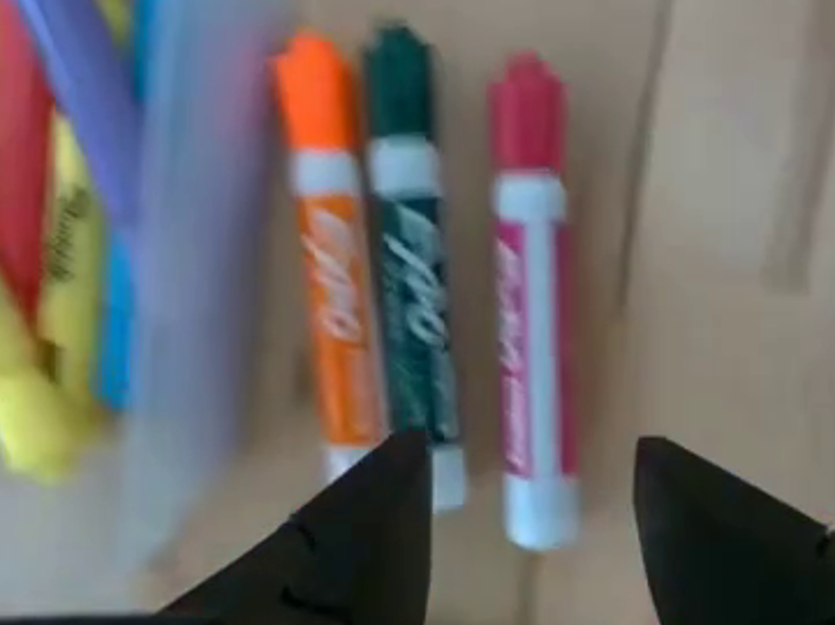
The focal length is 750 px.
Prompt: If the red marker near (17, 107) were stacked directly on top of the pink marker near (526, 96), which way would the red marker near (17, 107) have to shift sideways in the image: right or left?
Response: right

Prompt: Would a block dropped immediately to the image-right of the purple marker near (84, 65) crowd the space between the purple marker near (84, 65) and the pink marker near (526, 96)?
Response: yes

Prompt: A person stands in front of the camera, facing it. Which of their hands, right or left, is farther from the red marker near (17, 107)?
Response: left

